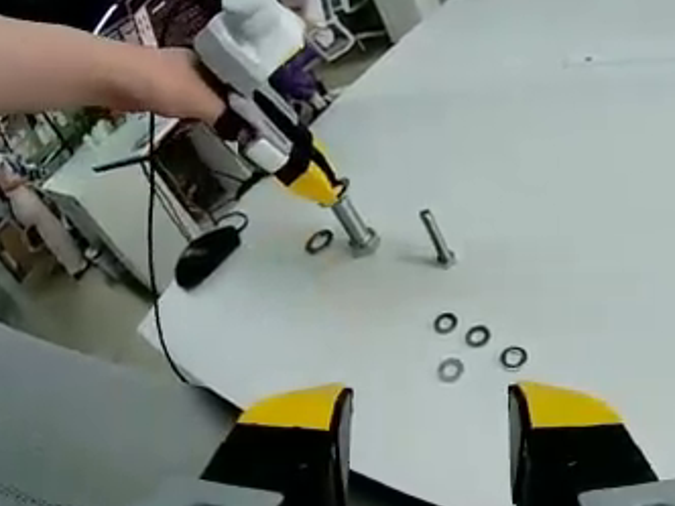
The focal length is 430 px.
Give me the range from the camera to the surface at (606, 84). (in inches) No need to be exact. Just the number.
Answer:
17
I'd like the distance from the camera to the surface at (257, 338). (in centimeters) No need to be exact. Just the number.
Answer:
42
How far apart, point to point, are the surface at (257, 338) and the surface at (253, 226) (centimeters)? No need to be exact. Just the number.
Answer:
21
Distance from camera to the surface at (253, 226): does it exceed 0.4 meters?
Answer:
yes
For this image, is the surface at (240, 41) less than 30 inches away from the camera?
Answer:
yes
